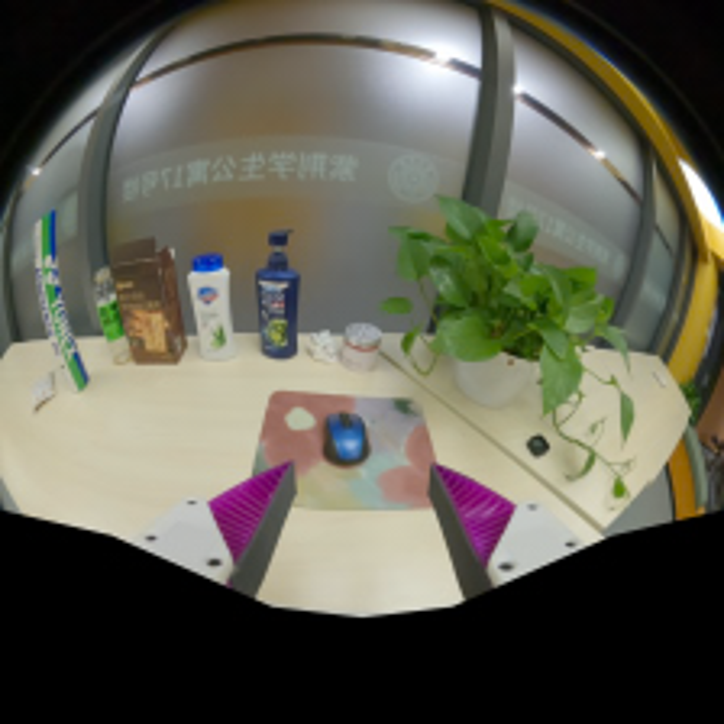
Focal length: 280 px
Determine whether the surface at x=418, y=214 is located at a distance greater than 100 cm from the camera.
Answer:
No
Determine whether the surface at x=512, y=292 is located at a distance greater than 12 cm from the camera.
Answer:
Yes
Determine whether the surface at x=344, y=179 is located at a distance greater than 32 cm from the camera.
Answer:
Yes
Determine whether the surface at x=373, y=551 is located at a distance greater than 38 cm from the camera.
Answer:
No
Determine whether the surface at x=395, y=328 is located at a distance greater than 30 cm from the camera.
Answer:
Yes
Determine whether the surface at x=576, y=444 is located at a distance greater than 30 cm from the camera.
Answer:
Yes
